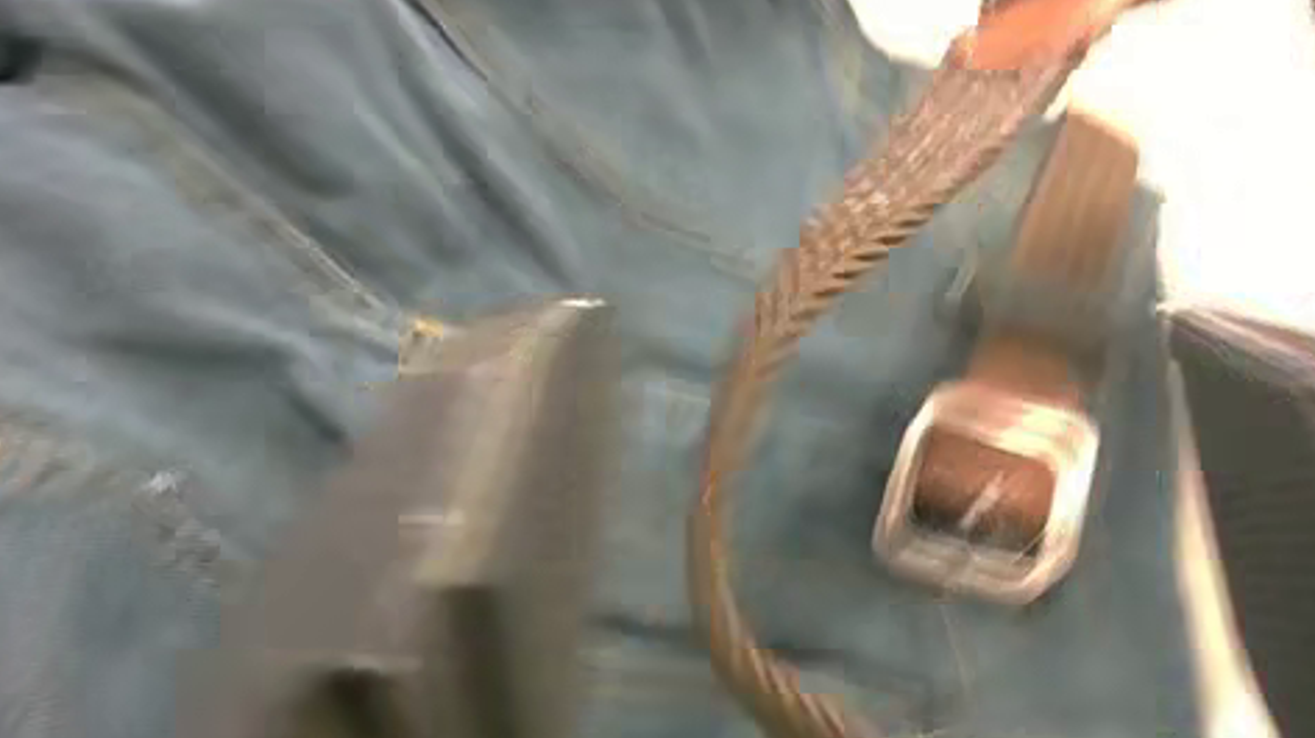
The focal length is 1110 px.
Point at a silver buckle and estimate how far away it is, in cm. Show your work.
Location: (1037, 433)
Endpoints: (962, 591), (1013, 398)
Apparent size = √((1013 − 962)² + (591 − 398)²) = 200 px
Actual size ≈ 4.8 cm
Depth = focal length × actual size / apparent size = 1110 × 4.8 / 200 = 26.6 cm
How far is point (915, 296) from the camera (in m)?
0.308
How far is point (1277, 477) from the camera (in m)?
0.081
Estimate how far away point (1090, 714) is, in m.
0.240
